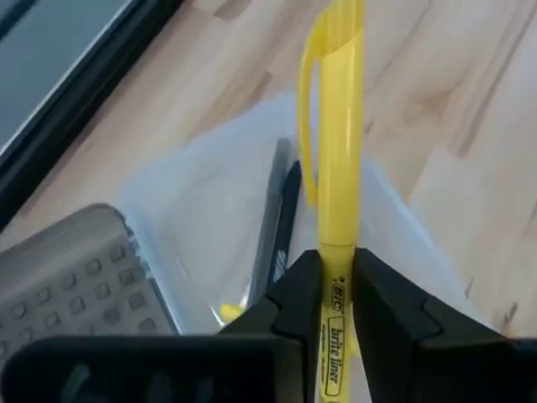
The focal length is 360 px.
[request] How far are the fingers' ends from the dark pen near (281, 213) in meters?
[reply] 0.108 meters
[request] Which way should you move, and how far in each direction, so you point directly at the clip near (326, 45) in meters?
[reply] left by 0.005 meters / up by 0.061 meters
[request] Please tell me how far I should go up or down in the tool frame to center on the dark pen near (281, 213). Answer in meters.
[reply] down by 0.022 meters
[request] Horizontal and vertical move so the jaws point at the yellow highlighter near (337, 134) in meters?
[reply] left by 0.003 meters / up by 0.042 meters
